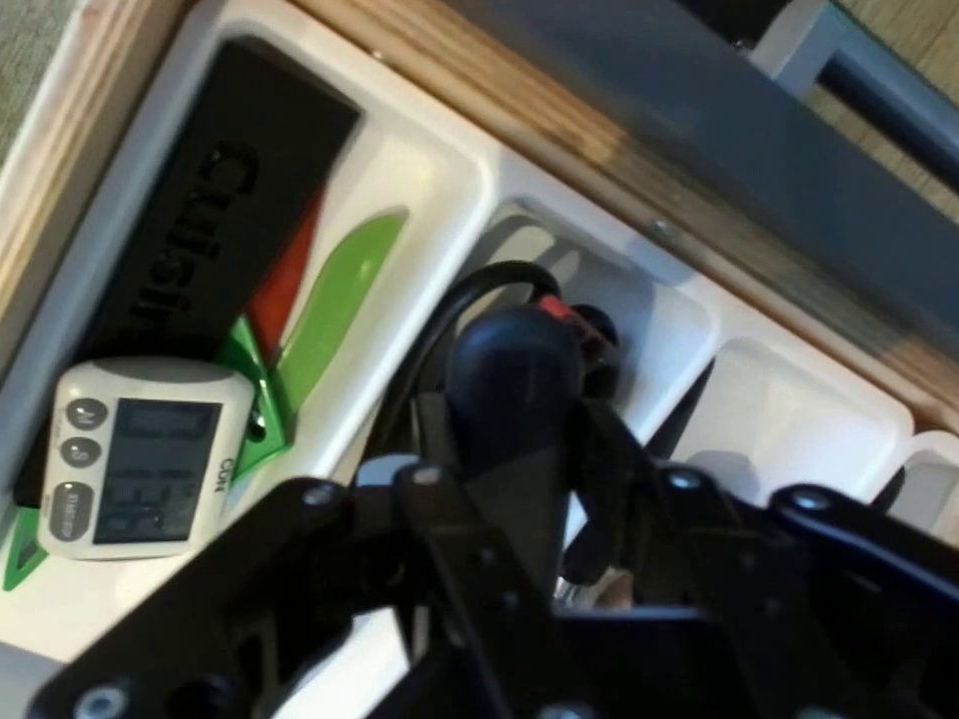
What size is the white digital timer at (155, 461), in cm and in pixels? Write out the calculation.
Physical span ~ 6.2 cm
Edge pixels: (48, 449), (233, 471)
Span in pixels = sqrt((233 - 48)**2 + (471 - 449)**2) = 186 px
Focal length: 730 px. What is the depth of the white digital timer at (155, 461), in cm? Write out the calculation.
Depth = focal length * physical span / span in pixels = 730 * 6.2 / 186 = 24.3 cm
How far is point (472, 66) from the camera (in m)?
0.169
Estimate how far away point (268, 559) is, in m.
0.102
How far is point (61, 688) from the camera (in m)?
0.080
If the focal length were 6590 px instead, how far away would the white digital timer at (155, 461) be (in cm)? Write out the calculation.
Depth = focal length * physical span / span in pixels = 6590 * 6.2 / 186 = 219.7 cm
